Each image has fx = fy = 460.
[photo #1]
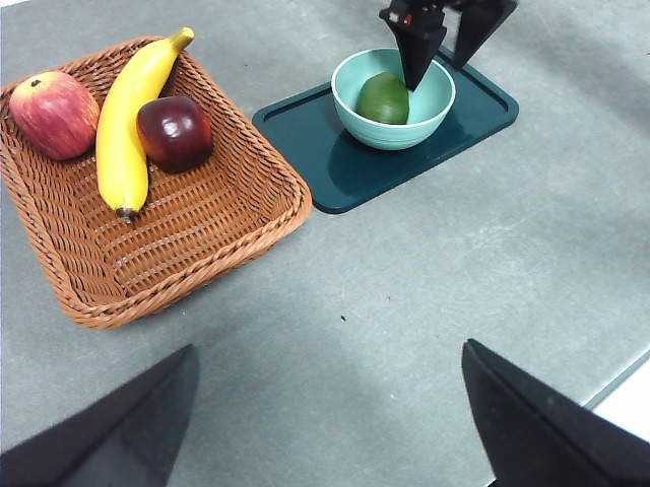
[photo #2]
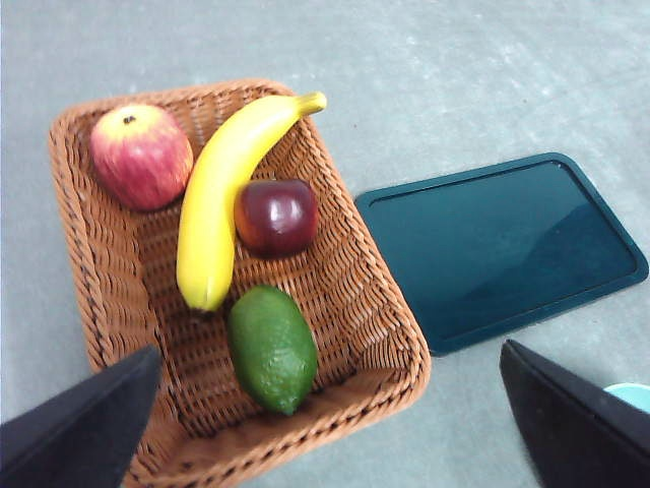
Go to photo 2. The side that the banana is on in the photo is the left.
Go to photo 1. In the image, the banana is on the left.
